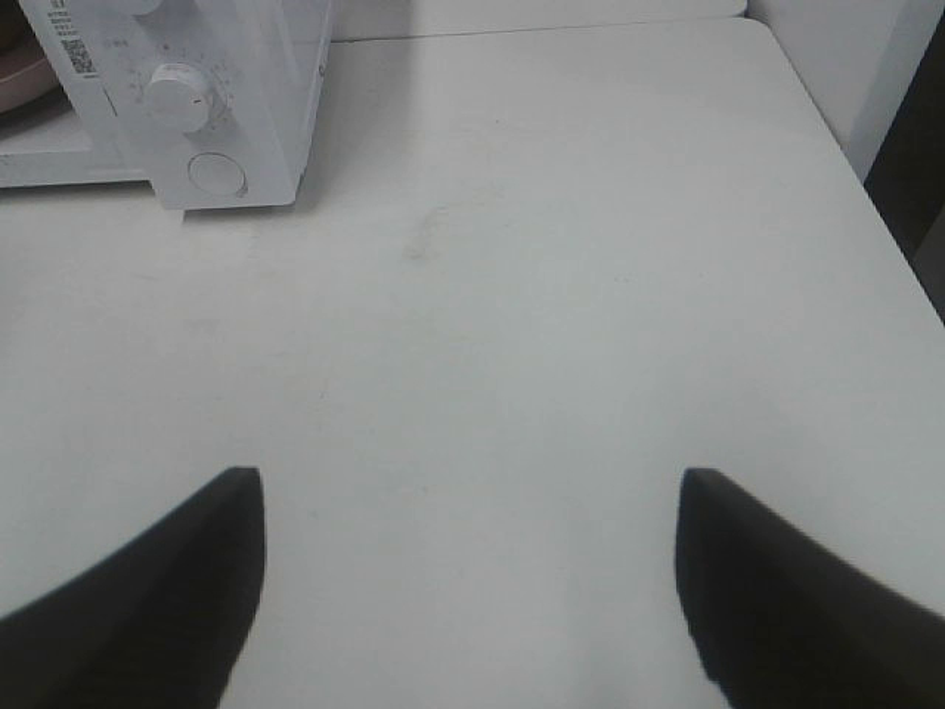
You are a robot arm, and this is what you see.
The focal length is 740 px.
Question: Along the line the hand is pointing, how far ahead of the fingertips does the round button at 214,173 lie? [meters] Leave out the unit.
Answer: 0.40

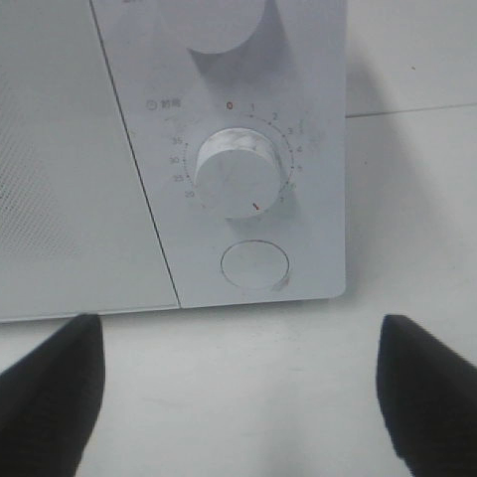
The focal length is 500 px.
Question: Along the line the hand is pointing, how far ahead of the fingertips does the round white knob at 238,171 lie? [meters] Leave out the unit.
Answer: 0.10

